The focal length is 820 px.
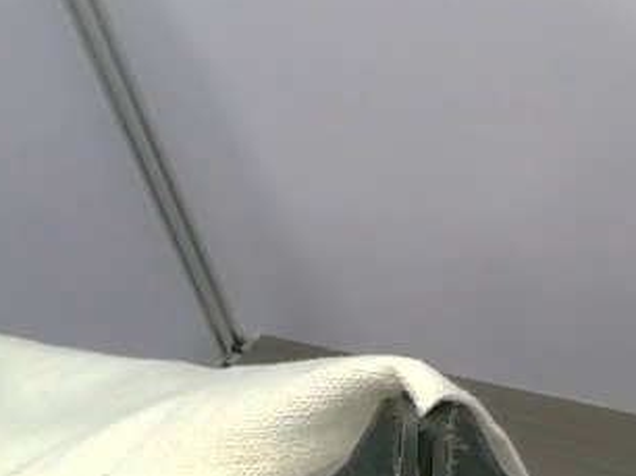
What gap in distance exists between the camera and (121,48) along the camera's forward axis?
98.1 cm

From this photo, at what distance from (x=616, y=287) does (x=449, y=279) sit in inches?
7.46

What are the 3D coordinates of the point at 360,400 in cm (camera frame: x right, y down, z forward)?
(0.9, 3.2, 16.1)

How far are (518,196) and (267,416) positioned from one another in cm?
62.6

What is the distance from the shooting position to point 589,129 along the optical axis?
0.68 meters

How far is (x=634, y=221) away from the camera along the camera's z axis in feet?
2.29

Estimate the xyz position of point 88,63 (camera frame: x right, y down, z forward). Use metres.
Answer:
(-0.252, -0.192, 0.985)

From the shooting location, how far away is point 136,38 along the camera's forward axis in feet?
3.16

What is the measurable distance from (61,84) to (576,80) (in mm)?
574

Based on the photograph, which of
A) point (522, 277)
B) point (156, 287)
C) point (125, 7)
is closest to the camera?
point (522, 277)

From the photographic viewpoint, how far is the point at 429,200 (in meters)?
0.83

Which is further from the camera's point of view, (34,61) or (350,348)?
(350,348)

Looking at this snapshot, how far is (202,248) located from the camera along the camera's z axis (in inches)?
43.61

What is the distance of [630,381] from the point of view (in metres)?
0.80

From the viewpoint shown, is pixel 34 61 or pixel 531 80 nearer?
pixel 531 80

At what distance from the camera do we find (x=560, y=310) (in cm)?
80.4

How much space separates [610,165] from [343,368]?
0.58 m

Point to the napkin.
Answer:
[30,427]
